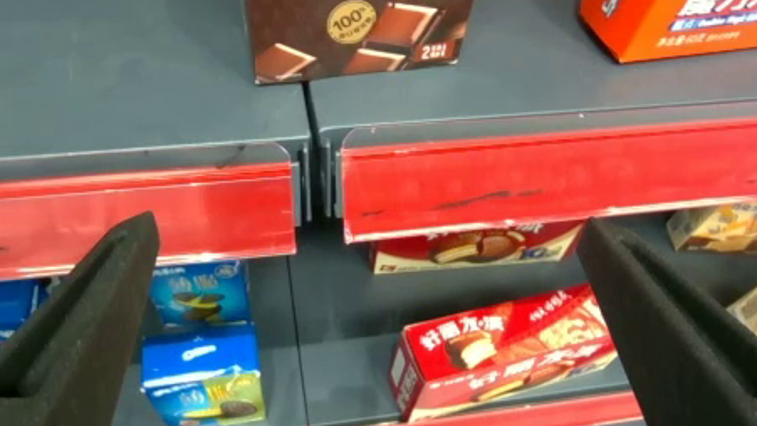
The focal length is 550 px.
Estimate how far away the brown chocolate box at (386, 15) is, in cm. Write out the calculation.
Physical size ≈ 8.5 cm
Opposite edges: (247, 15), (469, 15)
Size in pixels = 469 − 247 = 222 px
Depth = focal length × physical size / size in pixels = 550 × 8.5 / 222 = 21.1 cm
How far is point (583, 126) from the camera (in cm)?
21.4
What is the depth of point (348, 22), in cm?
20.5
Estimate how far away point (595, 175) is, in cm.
22.0
